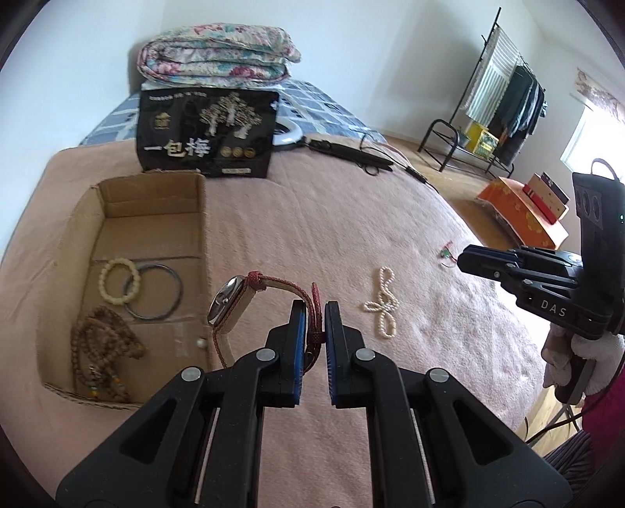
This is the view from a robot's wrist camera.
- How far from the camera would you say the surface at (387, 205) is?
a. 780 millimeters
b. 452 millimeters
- b
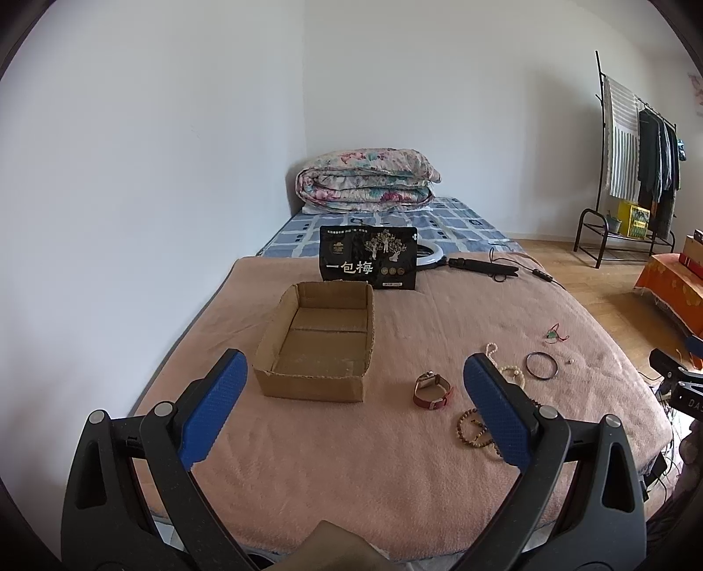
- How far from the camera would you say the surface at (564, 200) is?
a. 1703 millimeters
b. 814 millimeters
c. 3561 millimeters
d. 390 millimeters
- a
